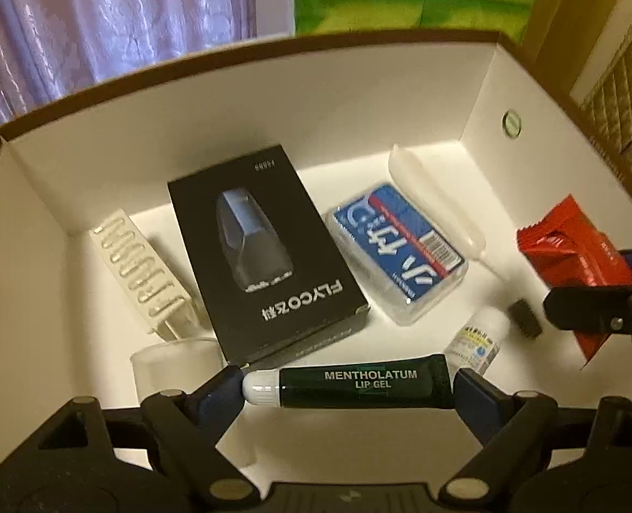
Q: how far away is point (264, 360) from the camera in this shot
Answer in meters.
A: It's 0.196 m away.
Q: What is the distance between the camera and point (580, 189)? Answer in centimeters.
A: It's about 21.0 cm away.
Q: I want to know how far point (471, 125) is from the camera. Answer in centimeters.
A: It's about 30.3 cm away.
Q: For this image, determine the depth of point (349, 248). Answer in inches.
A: Somewhere near 9.5 in.
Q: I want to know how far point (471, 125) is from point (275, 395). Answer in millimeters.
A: ~269 mm
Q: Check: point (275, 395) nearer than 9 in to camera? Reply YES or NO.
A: YES.
